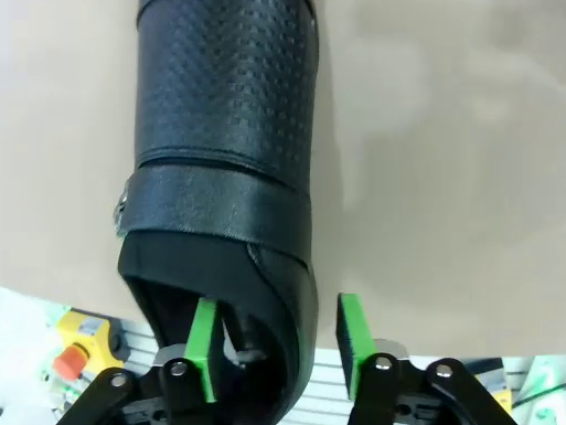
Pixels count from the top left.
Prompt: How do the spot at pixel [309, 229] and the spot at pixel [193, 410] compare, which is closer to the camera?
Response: the spot at pixel [193, 410]

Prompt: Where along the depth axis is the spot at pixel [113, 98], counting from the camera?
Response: 21.2 centimeters

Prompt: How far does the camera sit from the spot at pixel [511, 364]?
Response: 38.0 centimeters

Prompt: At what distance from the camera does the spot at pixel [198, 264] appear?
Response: 12.4 centimeters

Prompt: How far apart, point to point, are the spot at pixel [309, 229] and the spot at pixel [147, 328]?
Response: 40.8 centimeters

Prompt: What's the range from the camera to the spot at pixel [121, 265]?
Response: 13.1 centimeters

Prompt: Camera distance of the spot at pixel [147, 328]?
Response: 48.4 centimeters

